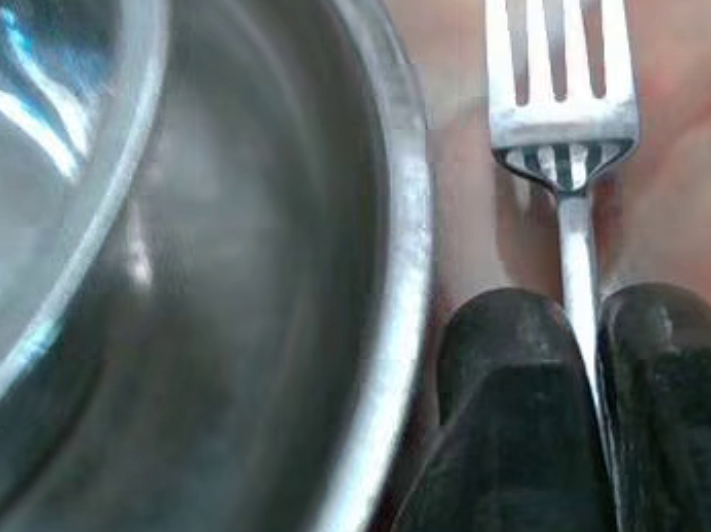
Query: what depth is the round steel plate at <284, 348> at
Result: Approximately 11.4 centimetres.
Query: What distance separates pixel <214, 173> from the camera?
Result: It's roughly 13.3 centimetres from the lens.
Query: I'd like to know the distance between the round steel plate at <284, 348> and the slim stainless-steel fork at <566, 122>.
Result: That's roughly 5.8 centimetres.
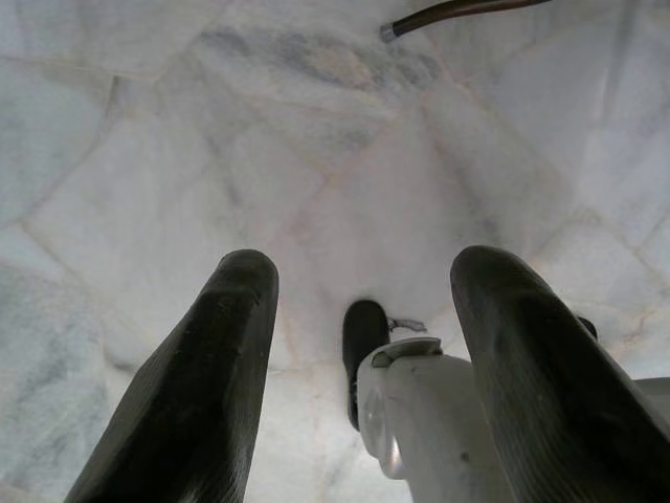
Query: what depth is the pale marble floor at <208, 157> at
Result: Approximately 66.1 centimetres.
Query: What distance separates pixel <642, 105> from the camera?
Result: It's roughly 67.2 centimetres from the lens.
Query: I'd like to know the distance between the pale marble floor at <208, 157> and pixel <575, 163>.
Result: That's roughly 56.9 centimetres.
